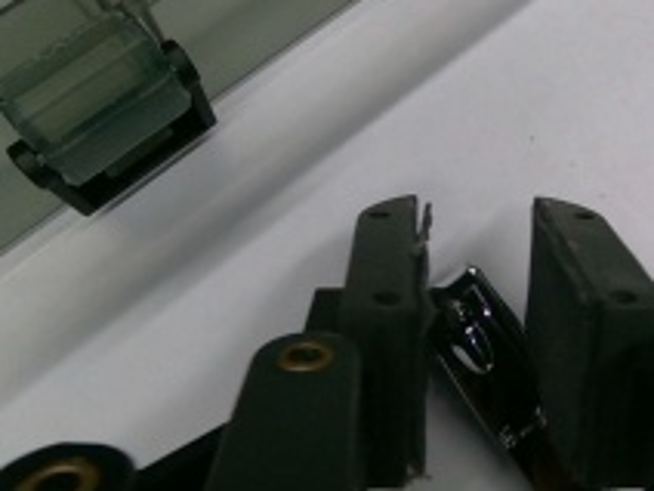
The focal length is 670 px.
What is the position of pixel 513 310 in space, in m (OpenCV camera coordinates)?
(0.029, 0.010, 0.101)

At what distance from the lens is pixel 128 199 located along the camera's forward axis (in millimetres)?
122

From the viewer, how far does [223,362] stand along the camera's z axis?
0.111 meters

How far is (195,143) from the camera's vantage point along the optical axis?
0.405 ft

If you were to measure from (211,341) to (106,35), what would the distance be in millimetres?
48

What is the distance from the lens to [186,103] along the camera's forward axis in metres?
0.101

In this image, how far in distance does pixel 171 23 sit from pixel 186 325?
0.046 m

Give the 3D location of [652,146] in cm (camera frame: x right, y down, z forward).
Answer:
(5.9, -1.8, 11.5)

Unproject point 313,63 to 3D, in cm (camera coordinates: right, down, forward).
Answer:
(-0.2, -3.4, 12.7)

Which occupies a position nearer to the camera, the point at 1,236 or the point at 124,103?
the point at 124,103

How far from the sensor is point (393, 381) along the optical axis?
0.064 meters

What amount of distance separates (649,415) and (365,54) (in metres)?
0.087

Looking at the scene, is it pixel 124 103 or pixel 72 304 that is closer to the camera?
pixel 124 103

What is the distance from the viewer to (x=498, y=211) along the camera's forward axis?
11.4 centimetres

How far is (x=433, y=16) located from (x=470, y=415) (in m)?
0.075

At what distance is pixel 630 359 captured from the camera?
6.0cm

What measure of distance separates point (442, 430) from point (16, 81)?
0.242ft

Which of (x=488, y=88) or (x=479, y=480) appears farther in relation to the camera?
(x=488, y=88)

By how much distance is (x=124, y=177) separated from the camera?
0.115 m

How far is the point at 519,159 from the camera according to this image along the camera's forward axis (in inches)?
4.58

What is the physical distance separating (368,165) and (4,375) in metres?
0.067
